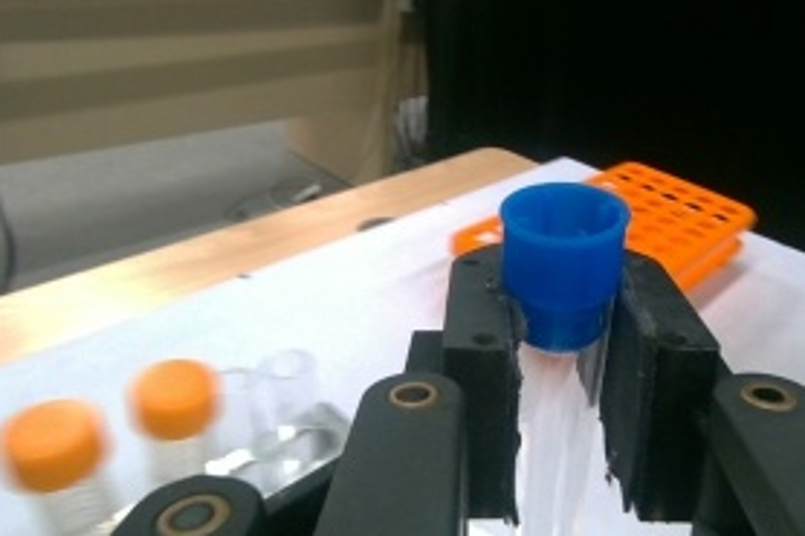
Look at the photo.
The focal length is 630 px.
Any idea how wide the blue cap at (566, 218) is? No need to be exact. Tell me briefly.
roughly 2 cm
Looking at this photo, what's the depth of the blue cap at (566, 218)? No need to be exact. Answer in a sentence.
Its depth is about 11 cm.
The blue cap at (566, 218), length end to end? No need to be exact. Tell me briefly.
Roughly 3 cm.
